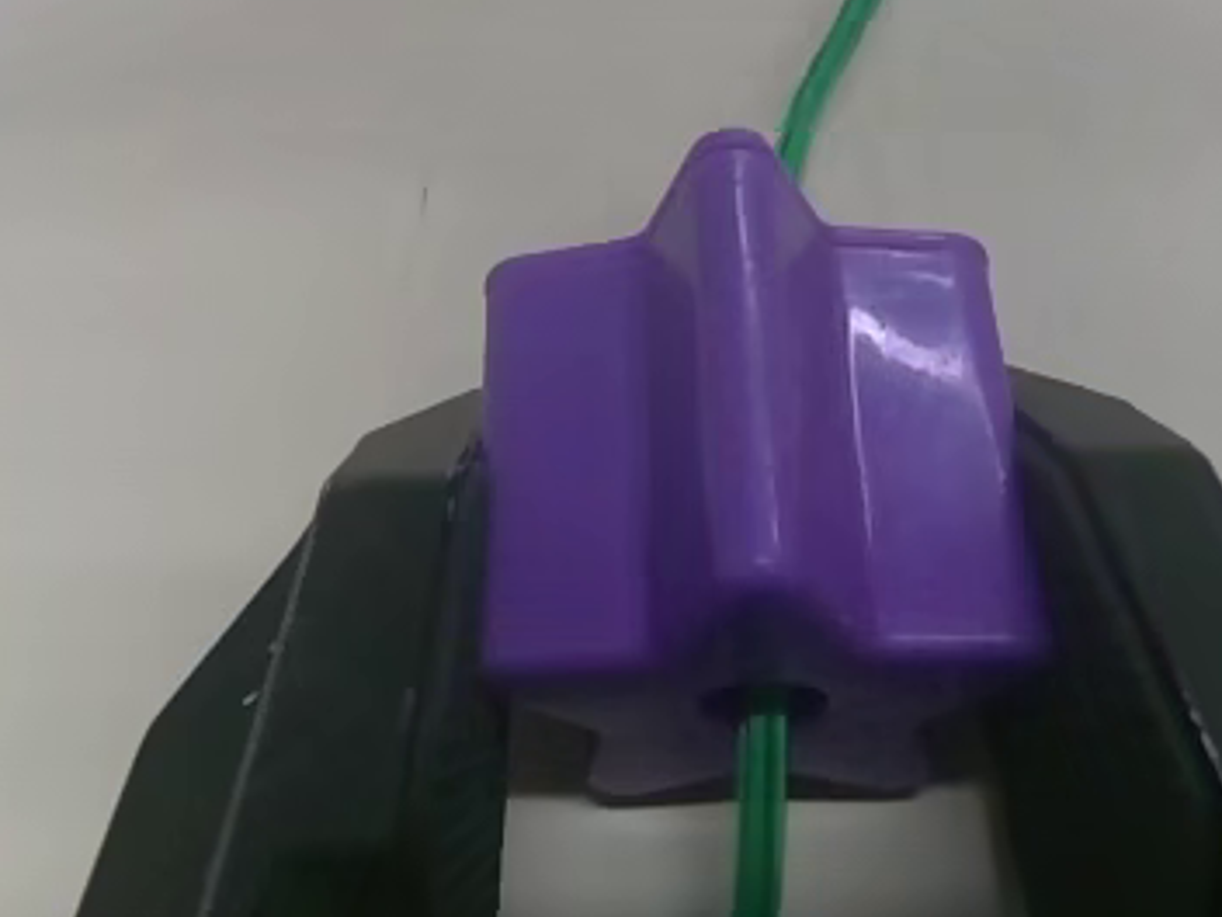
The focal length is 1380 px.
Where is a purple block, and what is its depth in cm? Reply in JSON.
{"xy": [751, 439], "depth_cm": 7.0}
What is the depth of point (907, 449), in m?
0.077
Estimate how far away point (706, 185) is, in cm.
7.9
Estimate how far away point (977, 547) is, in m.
0.074
